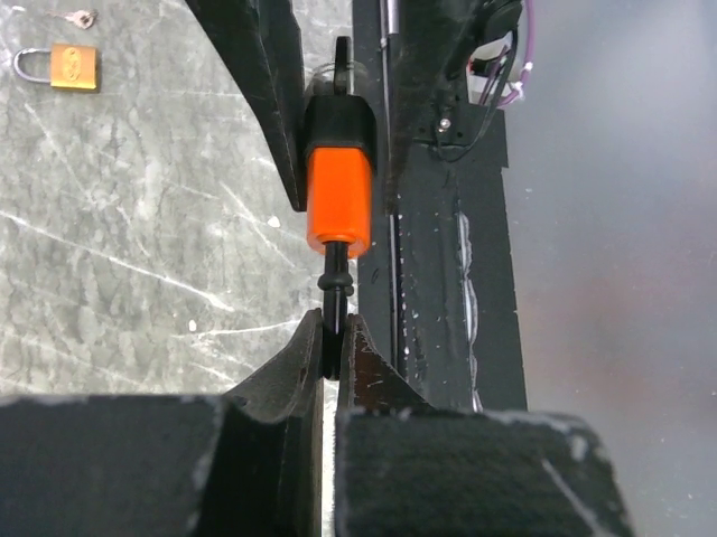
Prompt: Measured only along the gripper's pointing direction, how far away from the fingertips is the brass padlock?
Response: I'd say 25.9 cm.

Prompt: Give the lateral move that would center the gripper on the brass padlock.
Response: Probably 22.0 cm left.

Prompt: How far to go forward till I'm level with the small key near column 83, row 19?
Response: Still 30.0 cm.

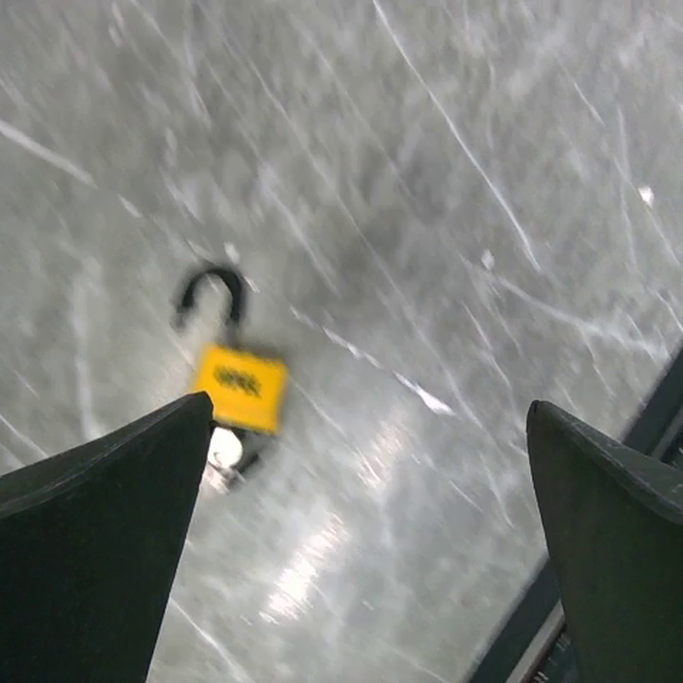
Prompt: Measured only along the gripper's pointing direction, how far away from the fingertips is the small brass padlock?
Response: I'd say 8.1 cm.

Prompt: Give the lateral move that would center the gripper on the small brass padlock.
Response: Probably 6.8 cm left.

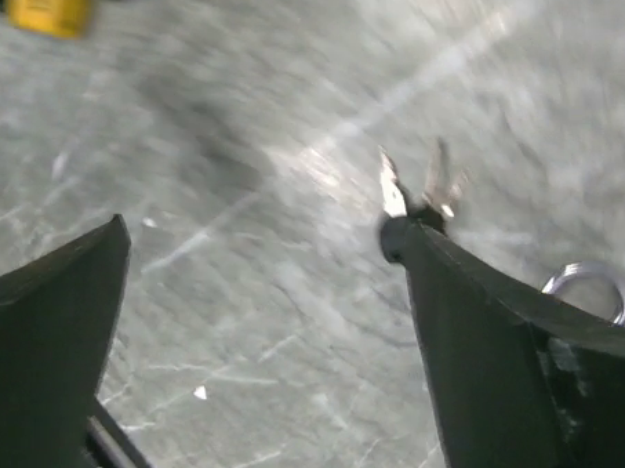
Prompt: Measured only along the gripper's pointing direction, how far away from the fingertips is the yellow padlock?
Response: I'd say 20.6 cm.

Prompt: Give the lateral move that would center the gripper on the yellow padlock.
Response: Probably 14.0 cm left.

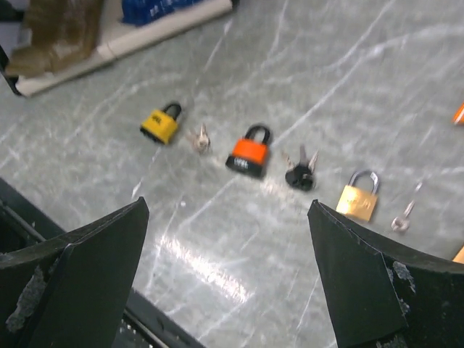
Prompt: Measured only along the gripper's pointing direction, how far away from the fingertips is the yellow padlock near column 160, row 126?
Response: I'd say 23.6 cm.

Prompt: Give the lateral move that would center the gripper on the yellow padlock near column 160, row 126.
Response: Probably 10.9 cm left.

